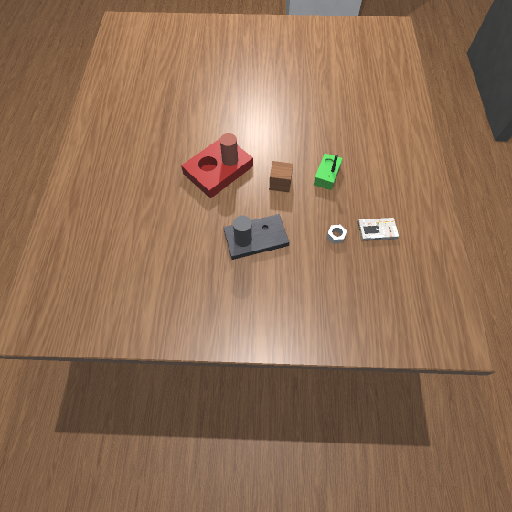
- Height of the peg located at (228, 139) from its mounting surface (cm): 6.0 cm
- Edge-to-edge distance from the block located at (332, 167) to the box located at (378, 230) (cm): 9.1 cm
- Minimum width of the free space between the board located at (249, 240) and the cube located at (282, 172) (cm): 6.4 cm
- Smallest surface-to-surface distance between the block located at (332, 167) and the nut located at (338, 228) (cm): 9.4 cm
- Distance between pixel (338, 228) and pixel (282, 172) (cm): 15.9 cm
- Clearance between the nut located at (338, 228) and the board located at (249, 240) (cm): 7.7 cm
